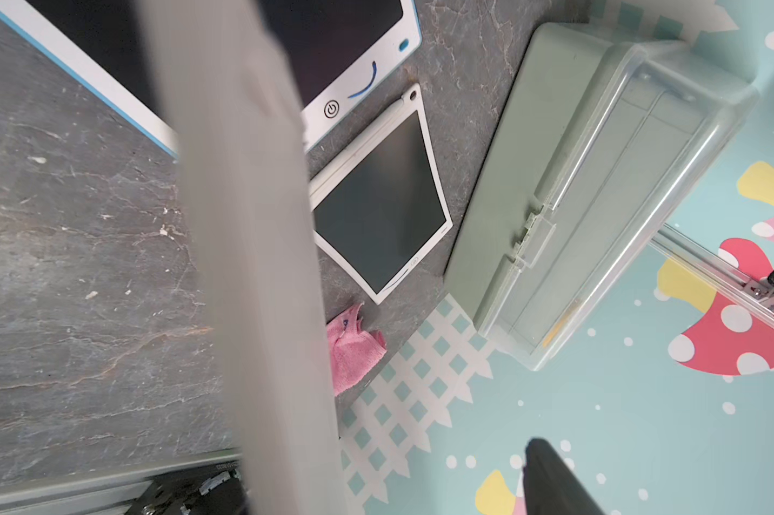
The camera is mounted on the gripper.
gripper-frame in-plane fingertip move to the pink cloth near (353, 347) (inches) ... left: 3.2, then down: 8.9
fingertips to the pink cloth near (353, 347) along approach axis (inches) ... 12.4
